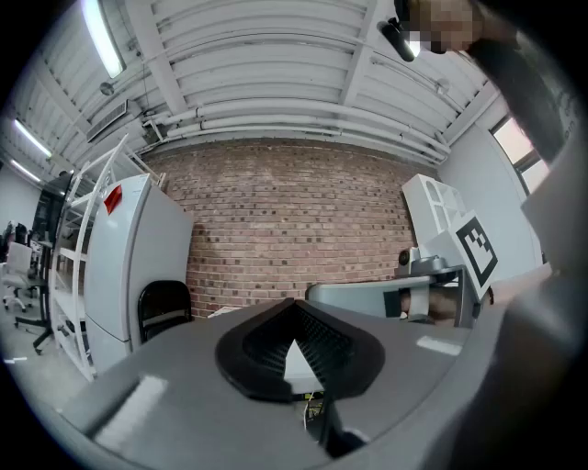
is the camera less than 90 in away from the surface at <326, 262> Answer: yep
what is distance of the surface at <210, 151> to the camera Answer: 53.1 in
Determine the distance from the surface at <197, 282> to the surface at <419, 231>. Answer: 82.0 in
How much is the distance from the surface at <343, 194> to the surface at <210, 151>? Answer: 61.6 in
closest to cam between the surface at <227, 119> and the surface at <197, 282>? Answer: the surface at <197, 282>
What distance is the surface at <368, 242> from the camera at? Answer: 46.0 in
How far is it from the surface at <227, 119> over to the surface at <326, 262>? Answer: 68.9 in
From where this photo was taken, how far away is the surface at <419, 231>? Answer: 44.3 in
